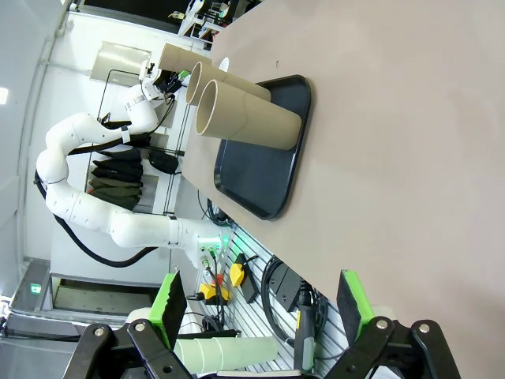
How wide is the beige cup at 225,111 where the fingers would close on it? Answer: I'd put it at 2.9 inches.
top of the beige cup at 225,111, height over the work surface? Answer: Its top is 6.4 inches up.
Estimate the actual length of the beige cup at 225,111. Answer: Best guess, 6.6 inches.
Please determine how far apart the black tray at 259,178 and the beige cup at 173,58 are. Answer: Approximately 19.9 inches.
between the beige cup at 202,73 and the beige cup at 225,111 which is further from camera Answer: Probably the beige cup at 202,73.
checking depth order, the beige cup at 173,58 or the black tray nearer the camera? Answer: The black tray, it seems.
